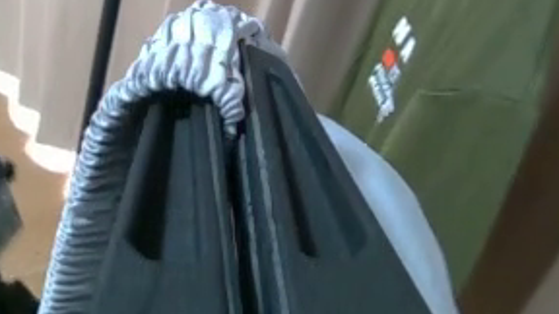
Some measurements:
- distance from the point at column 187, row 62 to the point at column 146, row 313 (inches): 2.0
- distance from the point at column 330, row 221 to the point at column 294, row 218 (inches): 0.2
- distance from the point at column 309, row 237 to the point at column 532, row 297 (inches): 24.7
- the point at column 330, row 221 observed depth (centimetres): 9.3
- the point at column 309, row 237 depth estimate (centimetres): 9.1
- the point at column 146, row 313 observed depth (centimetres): 7.7
